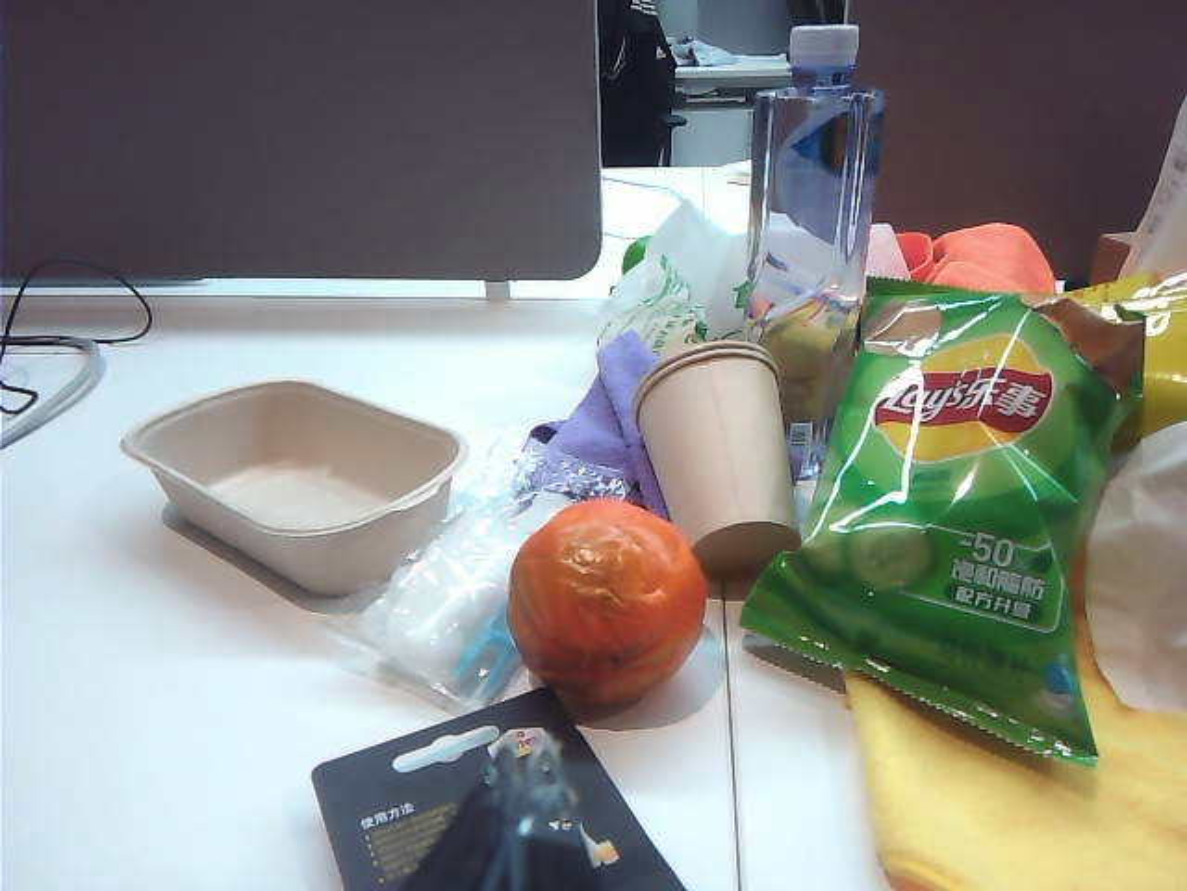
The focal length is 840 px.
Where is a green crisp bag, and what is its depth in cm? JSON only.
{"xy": [956, 529], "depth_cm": 30.2}
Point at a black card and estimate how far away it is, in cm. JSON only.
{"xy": [399, 817], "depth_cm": 27.0}
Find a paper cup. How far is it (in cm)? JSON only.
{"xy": [714, 455], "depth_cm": 38.4}
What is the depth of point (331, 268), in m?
0.75
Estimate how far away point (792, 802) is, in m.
0.29
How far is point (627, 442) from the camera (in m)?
0.45
